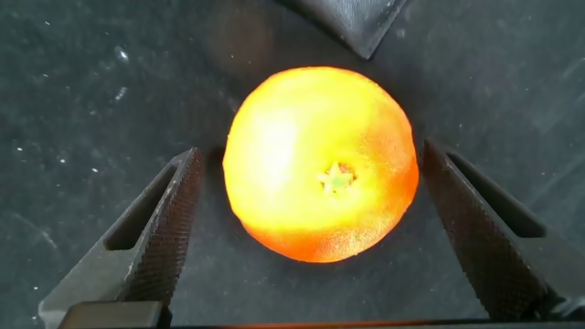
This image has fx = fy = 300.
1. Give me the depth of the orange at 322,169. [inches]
3.5 inches
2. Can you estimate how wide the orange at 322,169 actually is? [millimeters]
65 millimeters
